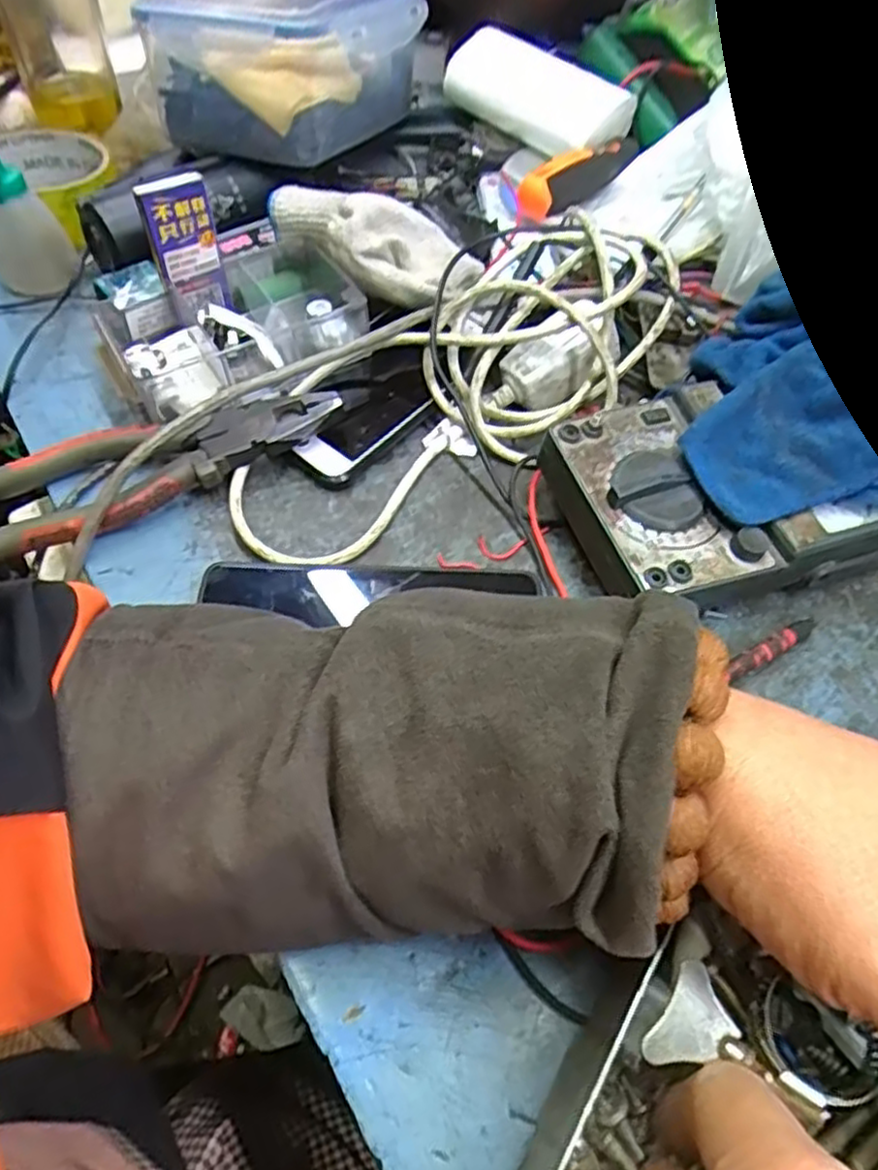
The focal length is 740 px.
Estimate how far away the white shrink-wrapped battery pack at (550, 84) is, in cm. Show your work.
Opposite edges: (451, 53), (624, 137)
True span ~ 14.5 cm
Span in pixels = sqrt((624 - 451)**2 + (137 - 53)**2) = 192 px
Depth = focal length * true span / span in pixels = 740 * 14.5 / 192 = 55.9 cm
